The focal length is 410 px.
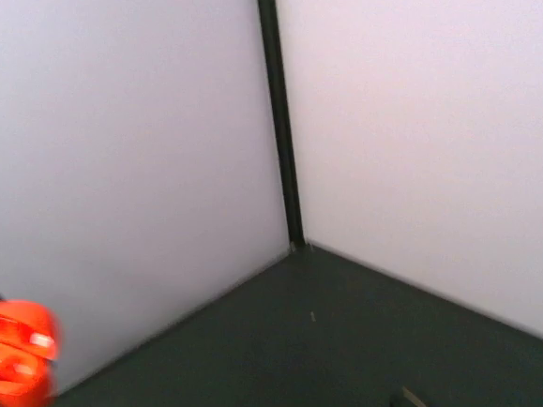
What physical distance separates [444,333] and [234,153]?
0.527m

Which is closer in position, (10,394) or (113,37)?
(10,394)

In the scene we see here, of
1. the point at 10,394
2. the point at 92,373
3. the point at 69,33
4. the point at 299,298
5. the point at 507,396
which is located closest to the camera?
the point at 10,394

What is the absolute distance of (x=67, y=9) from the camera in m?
0.599

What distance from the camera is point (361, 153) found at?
0.807m

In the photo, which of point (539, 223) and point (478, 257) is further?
point (478, 257)

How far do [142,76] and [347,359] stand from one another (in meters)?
0.588

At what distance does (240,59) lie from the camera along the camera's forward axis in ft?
2.688

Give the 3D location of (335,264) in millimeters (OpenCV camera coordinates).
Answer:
(143, 138, 911)

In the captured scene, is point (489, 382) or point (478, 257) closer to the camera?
point (489, 382)

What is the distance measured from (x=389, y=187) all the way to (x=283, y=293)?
0.995 feet

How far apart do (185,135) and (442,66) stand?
1.513 feet

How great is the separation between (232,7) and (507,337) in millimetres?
760

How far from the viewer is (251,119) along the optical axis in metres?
0.876

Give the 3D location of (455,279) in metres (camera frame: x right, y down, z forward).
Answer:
(0.348, 0.145, 0.767)

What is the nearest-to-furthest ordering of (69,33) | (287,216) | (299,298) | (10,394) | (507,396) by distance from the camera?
(10,394)
(507,396)
(69,33)
(299,298)
(287,216)

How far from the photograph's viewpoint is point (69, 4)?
60.0cm

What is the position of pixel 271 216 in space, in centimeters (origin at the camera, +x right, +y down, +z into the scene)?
(0.0, 3.1, 98.7)

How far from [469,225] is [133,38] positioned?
650 mm

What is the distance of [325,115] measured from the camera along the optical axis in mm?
830

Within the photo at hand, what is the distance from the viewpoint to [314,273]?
891 mm

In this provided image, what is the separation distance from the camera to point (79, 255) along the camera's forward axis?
0.702 metres

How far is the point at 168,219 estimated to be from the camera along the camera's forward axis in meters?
0.802
